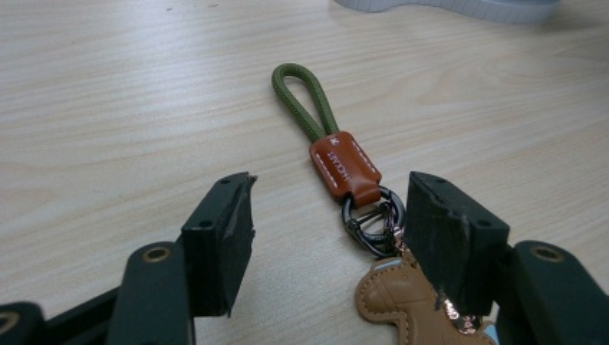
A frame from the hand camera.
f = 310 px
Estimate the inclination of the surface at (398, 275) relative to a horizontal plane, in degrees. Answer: approx. 8°
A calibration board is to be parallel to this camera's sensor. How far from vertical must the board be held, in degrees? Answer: approx. 52°
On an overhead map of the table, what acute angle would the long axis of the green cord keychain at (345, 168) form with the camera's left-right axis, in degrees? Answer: approx. 68°
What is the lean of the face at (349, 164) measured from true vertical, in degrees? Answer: approx. 82°
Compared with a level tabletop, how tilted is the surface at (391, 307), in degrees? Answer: approx. 26°
